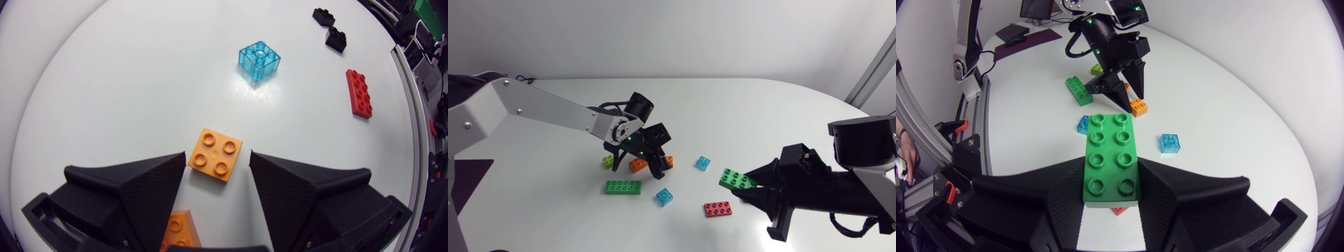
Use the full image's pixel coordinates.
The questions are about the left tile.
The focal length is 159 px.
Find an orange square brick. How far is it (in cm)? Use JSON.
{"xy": [214, 154], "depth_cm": 10.9}
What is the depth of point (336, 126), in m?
0.130
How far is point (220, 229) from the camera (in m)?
0.103
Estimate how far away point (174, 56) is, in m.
0.179
